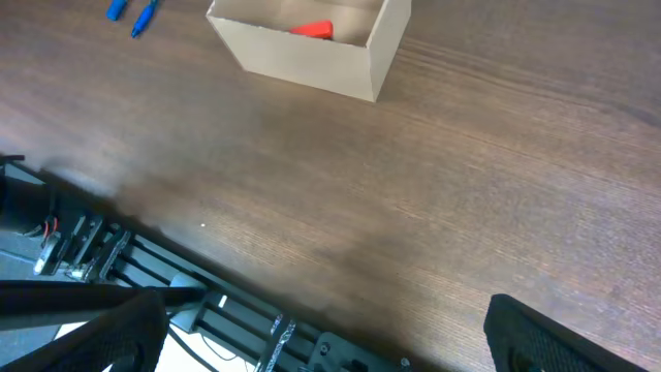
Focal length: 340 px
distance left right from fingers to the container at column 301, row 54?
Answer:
Left: 32 mm
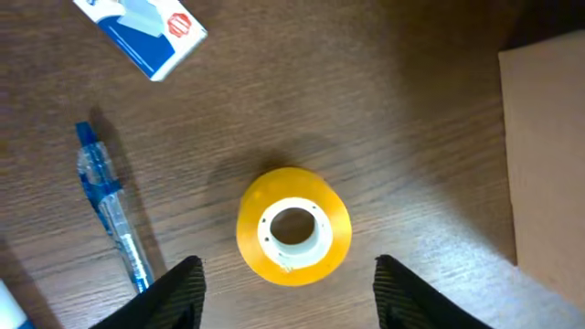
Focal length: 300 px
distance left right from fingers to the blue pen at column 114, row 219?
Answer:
Left: 82 mm
